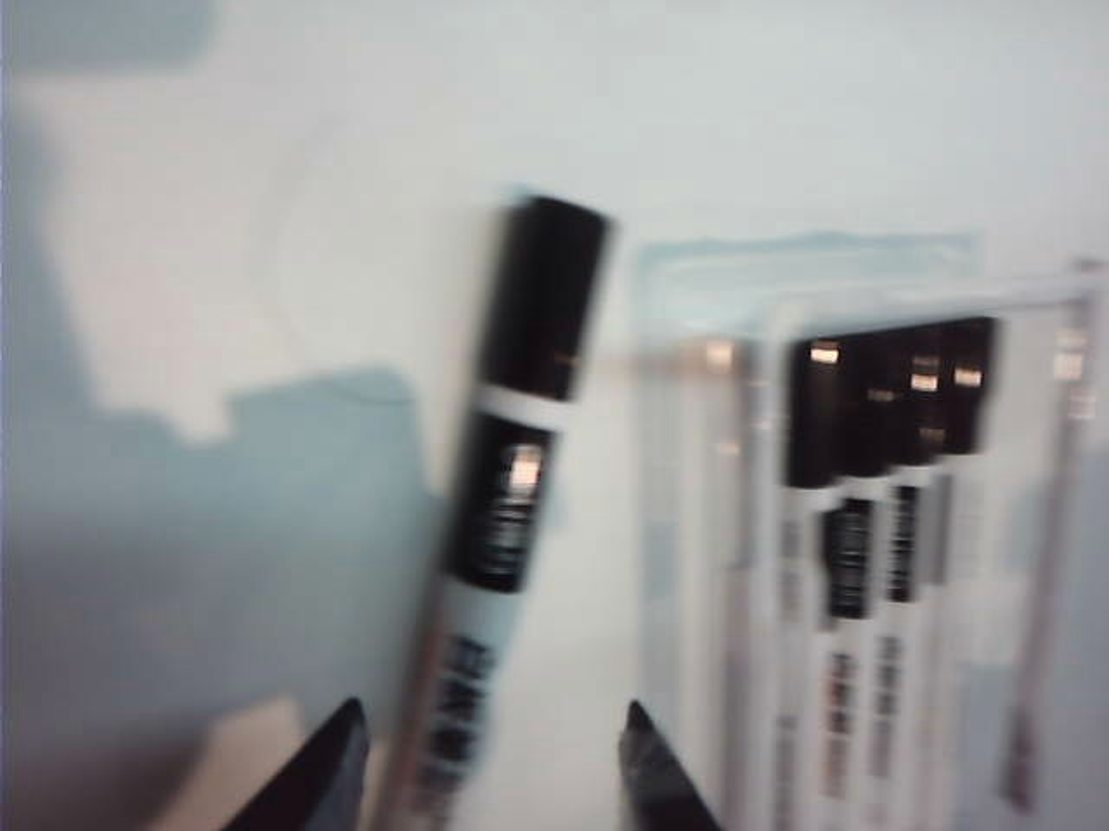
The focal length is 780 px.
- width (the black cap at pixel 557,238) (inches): 0.6
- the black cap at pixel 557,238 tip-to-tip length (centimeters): 2.9
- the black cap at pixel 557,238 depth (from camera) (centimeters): 12.0
